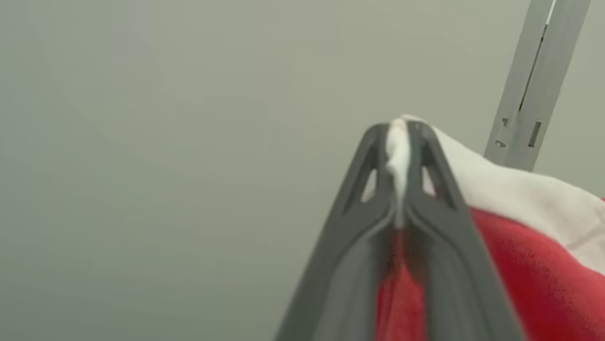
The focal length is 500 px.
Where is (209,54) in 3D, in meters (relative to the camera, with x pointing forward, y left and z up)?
(0.502, 0.092, 0.116)

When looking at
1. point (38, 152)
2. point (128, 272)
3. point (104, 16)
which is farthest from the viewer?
point (128, 272)

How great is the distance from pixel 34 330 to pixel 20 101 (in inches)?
10.44

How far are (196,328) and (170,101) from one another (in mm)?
281

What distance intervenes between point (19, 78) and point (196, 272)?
271mm

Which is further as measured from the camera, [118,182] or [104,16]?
[118,182]

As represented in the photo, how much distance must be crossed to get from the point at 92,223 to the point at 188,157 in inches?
4.85

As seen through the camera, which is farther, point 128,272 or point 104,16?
point 128,272

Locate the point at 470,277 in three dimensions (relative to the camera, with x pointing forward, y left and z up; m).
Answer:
(0.068, -0.024, -0.015)

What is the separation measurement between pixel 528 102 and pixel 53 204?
53.4 centimetres

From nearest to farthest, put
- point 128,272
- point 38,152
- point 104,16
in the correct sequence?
point 104,16 → point 38,152 → point 128,272

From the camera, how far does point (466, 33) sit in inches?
20.15

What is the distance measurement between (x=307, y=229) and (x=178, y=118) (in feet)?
0.625

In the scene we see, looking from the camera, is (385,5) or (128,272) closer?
(385,5)

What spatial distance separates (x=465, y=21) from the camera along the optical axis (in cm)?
50.6

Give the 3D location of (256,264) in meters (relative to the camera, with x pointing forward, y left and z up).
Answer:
(0.605, 0.051, -0.108)

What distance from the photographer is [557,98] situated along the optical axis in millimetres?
557

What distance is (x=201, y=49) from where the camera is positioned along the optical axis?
0.499m

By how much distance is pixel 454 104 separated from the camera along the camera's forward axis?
0.545 m

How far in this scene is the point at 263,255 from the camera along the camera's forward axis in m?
0.602

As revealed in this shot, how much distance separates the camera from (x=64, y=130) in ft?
1.713

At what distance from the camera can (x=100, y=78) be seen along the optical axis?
50.4cm

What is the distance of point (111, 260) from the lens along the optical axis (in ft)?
1.924
